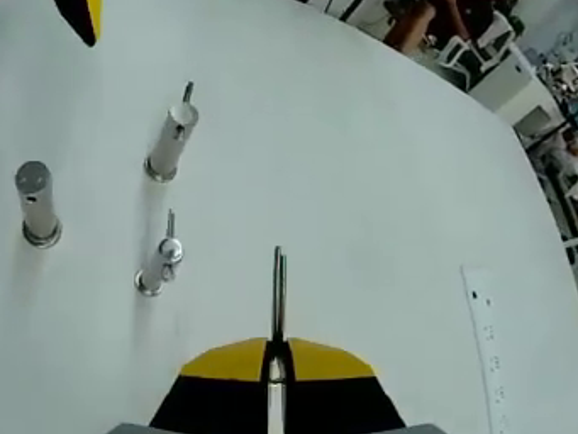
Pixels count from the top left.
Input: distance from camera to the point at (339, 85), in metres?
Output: 0.449 meters
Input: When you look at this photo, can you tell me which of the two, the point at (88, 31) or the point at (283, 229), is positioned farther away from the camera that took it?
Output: the point at (283, 229)
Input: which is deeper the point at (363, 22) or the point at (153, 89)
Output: the point at (363, 22)
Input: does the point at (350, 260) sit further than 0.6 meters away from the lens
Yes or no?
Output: no
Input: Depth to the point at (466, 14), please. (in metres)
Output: 1.901 meters
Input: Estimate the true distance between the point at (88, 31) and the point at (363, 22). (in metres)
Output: 2.399 meters
